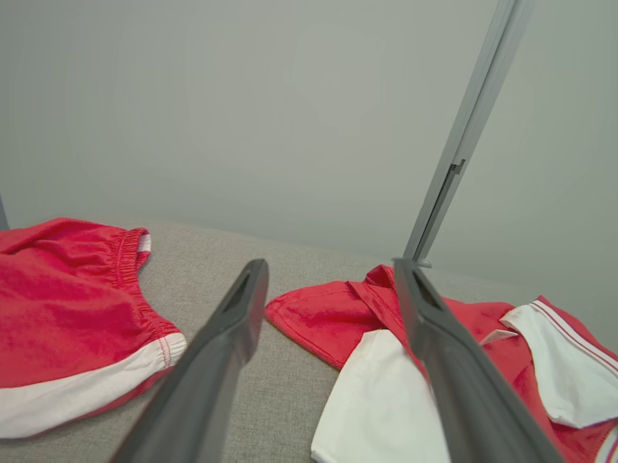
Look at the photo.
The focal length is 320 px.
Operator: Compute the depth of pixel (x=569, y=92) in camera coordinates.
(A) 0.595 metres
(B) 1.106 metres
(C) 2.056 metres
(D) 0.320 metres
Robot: A
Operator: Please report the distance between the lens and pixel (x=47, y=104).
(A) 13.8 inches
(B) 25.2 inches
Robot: B
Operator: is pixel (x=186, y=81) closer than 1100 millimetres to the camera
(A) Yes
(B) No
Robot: A
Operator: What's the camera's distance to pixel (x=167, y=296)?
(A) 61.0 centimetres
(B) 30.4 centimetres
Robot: B
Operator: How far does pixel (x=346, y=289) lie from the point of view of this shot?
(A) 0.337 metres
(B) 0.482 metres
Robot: A
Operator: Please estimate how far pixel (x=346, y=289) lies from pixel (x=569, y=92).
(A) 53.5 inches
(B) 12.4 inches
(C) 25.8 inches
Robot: C
